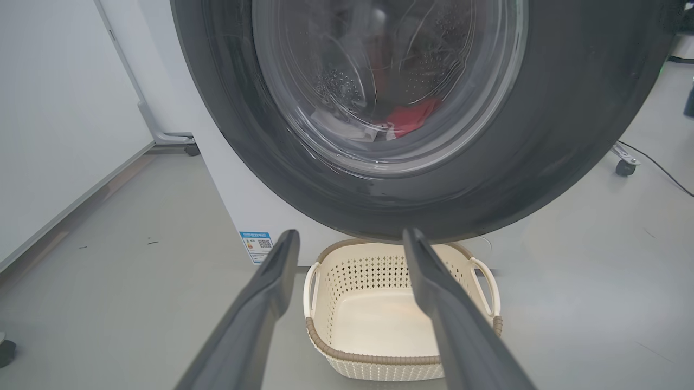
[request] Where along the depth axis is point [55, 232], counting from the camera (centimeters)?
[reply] About 58.1 cm from the camera.
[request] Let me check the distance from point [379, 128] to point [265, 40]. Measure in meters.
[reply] Straight line: 0.184 m.
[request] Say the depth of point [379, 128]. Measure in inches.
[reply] I'd say 15.3 in.
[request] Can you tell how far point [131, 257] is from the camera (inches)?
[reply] Point [131, 257] sits about 21.8 in away.
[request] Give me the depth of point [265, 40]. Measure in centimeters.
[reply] 31.0 cm, roughly.
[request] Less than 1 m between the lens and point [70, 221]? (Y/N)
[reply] Y
